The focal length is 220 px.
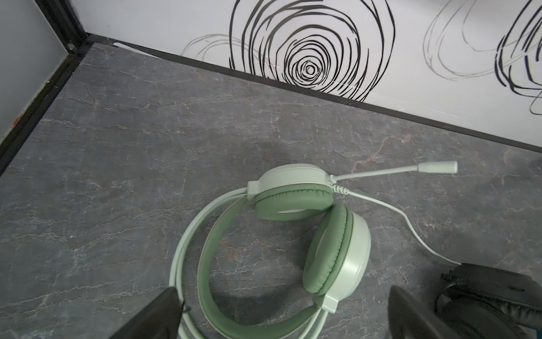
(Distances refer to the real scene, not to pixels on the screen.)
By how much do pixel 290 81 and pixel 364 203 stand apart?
0.933 ft

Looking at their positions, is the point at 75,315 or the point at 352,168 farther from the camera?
the point at 352,168

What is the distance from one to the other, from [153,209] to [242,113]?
200 mm

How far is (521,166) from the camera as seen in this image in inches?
19.05

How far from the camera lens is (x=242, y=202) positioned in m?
0.276

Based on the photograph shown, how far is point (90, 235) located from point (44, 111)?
194 millimetres

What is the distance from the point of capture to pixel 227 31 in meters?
0.413

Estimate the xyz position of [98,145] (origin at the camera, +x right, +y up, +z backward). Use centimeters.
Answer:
(-23.7, 3.1, -32.3)

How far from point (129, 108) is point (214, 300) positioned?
292 millimetres

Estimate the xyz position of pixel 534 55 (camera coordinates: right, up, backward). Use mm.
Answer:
(490, 198, -380)

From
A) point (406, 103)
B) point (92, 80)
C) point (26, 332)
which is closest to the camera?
point (26, 332)

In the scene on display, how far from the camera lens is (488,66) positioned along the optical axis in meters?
0.407

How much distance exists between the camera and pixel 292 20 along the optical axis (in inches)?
15.22

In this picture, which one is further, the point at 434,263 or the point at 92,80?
the point at 92,80

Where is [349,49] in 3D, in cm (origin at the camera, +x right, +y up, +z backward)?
(15.1, 21.5, -41.6)

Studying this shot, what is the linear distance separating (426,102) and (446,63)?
91 mm

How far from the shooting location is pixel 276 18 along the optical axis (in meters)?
0.387

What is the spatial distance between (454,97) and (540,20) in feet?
0.520

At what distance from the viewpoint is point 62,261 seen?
25.8 centimetres

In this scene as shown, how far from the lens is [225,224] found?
0.270 m

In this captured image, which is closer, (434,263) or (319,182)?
(319,182)

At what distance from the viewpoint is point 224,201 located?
28.9 centimetres

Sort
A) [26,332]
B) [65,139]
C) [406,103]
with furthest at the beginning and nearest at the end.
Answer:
1. [406,103]
2. [65,139]
3. [26,332]
